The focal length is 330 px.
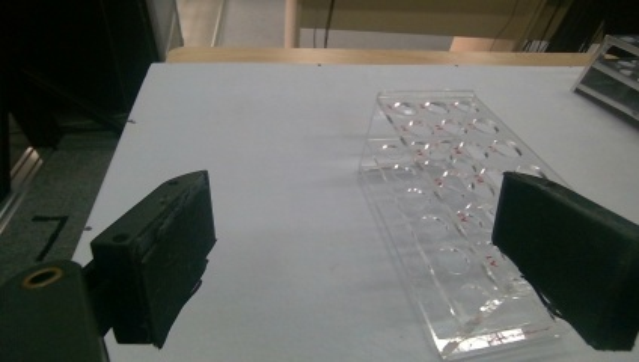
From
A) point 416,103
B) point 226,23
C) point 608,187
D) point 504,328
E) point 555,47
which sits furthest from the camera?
point 226,23

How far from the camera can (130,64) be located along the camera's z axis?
1198 mm

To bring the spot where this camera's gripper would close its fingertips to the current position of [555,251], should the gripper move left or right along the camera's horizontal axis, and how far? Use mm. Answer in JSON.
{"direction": "right", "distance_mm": 47}

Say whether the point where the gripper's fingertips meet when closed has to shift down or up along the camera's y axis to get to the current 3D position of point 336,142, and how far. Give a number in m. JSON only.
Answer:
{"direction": "up", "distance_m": 0.038}

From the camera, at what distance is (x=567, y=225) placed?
2.97 inches

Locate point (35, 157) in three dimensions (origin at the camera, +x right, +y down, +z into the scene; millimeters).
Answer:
(-1020, -85, 1166)

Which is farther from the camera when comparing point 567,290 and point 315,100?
point 315,100

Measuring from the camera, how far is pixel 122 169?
25.2 cm

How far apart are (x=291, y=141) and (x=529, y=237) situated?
0.232 meters

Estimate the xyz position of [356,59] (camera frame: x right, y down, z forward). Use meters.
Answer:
(0.056, -0.183, 0.492)

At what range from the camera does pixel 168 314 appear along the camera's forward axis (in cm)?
7.0

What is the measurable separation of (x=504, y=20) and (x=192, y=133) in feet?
5.673

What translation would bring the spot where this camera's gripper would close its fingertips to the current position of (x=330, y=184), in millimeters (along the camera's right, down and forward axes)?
(-1, 1, 150)

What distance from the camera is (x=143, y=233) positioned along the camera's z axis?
0.212 ft

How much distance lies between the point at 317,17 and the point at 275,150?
4.481ft

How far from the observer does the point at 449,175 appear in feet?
0.580

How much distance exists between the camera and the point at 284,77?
38.6 centimetres

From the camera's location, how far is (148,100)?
325mm

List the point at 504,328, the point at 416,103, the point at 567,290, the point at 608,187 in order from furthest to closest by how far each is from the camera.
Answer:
the point at 608,187, the point at 416,103, the point at 504,328, the point at 567,290

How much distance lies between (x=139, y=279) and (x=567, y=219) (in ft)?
0.308

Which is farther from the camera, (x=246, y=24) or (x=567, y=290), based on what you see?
(x=246, y=24)

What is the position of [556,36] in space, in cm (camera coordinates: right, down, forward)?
(97.1, -59.0, 132.6)

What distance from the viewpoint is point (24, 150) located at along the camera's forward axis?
1186mm

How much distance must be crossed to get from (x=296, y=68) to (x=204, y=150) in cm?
18.5

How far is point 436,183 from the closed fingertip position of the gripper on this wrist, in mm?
78

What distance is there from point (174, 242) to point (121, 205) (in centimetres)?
18.6
